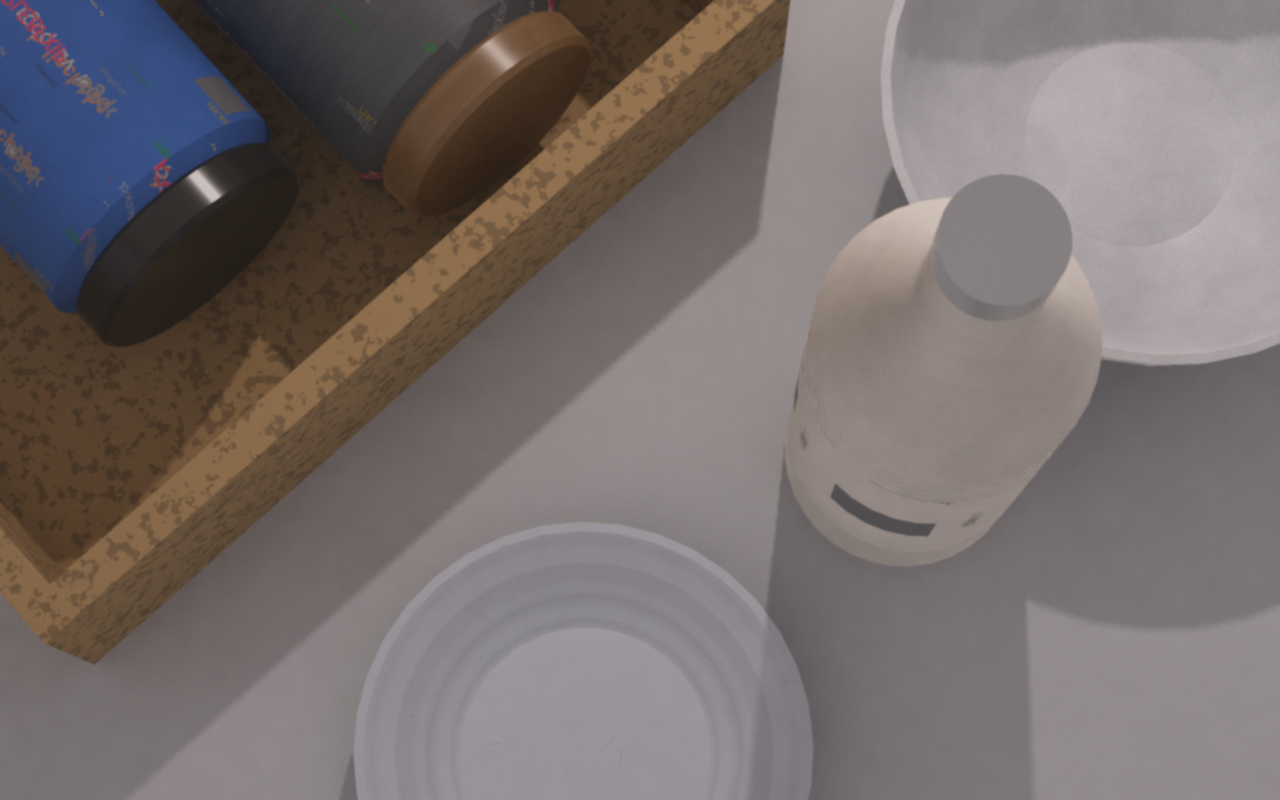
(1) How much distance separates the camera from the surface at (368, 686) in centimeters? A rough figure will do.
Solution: It's 91cm away.
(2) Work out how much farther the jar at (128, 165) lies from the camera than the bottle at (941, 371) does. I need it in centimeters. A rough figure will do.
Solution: by 16cm
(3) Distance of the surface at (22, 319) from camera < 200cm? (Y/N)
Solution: Y
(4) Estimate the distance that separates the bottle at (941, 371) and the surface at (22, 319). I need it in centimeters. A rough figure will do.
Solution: Approximately 36cm.
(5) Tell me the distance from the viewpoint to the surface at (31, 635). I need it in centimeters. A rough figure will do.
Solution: The depth is 94cm.
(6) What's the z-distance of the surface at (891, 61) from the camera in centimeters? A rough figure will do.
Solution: The surface at (891, 61) sits about 89cm away.
